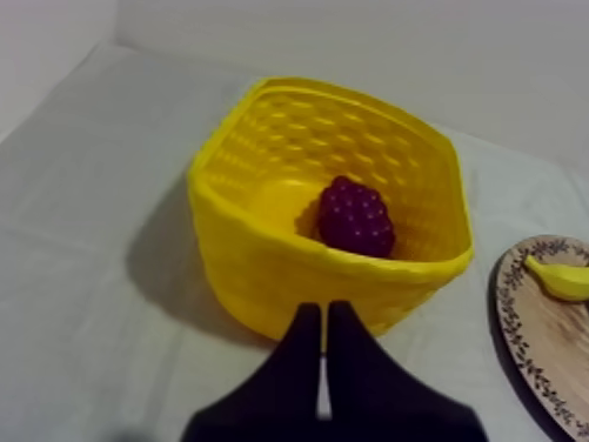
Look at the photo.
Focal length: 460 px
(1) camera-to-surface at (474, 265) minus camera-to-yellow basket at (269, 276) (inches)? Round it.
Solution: Depth difference is 7 inches.
